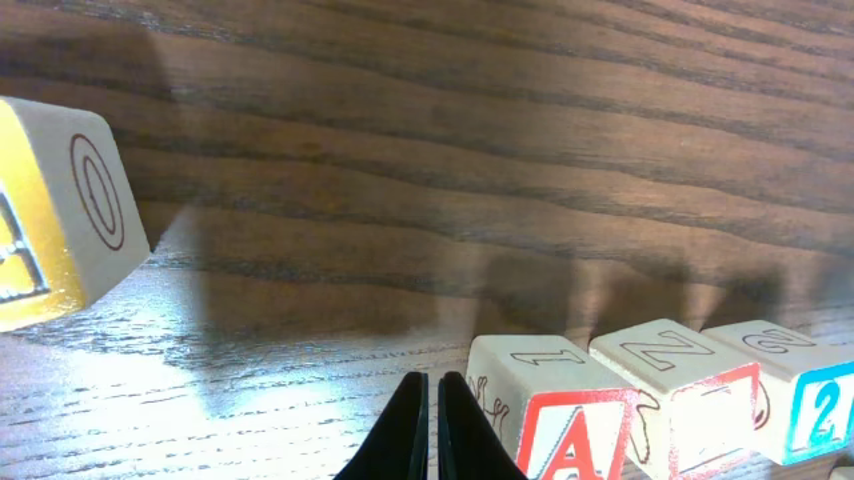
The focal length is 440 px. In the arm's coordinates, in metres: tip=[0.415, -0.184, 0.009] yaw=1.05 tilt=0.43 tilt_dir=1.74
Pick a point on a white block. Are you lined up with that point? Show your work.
White block: pixel (807, 367)
Spot straight below the gripper: (403, 360)
Gap right in the picture ≈ 0.106 m
Gap up in the picture ≈ -0.004 m
Picture right, in the arm's axes = (cos(yaw), sin(yaw)) = (cos(1.05), sin(1.05)) = (0.498, 0.867)
Picture up, in the arm's axes = (-sin(yaw), cos(yaw)) = (-0.867, 0.498)
Move = gap right × picture right + gap up × picture up = 0.106 × (0.498, 0.867) + (-0.004) × (-0.867, 0.498) = (0.056, 0.090) m
Target = tip + move = (0.415, -0.184) + (0.056, 0.090) = (0.471, -0.094) m
Distance to move = √(0.056² + 0.090²) = 0.106 m
Lined up (within 0.02 m)? 0.106 ≥ 0.02, so no
